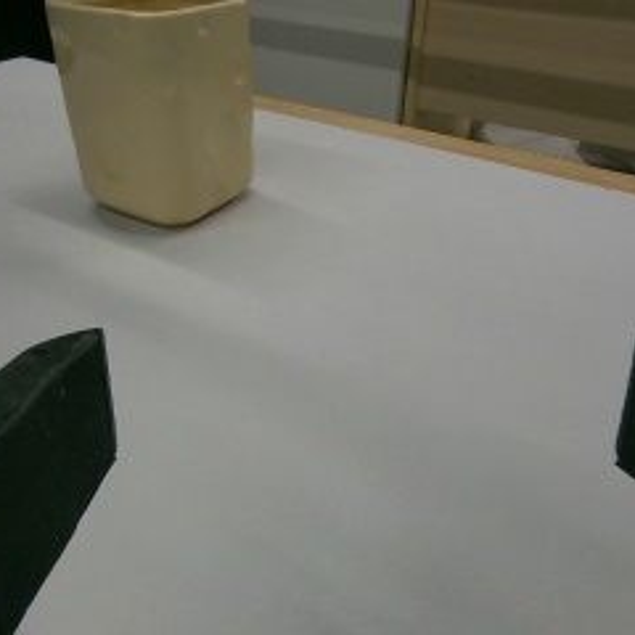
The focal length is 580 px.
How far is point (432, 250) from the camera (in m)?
0.311
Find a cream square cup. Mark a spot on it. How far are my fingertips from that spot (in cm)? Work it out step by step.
Where the fingertips would meet: at (359, 350), depth: about 11.2 cm
Cream square cup: at (152, 56), depth: about 26.2 cm
Ahead = object depth - fingertip depth = 26.2 - 11.2 = 15.0 cm
Right of the fingertips: about -8.3 cm
Down from the fingertips: about -12.6 cm
Straight-line distance = sqrt(ahead^2 + right^2 + down^2) = sqrt(15.0^2 + (-8.3)^2 + (-12.6)^2) = 21.3 cm
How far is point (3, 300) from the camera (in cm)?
26.4
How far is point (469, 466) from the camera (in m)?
0.193
